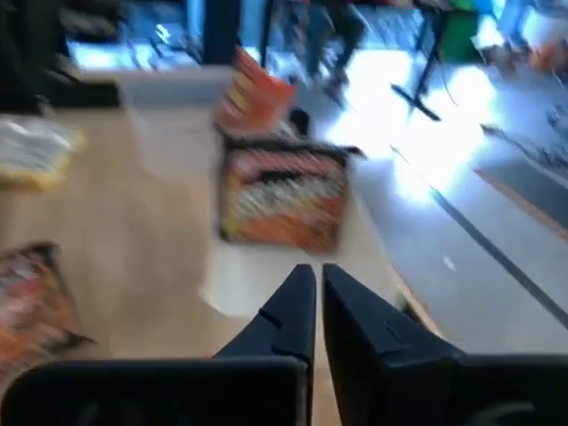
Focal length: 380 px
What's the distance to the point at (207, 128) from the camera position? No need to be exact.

Roughly 60 centimetres.

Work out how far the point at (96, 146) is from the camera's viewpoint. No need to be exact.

Roughly 52 centimetres.

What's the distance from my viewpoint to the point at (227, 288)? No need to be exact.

Roughly 35 centimetres.

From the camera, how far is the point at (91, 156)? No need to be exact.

Roughly 50 centimetres.

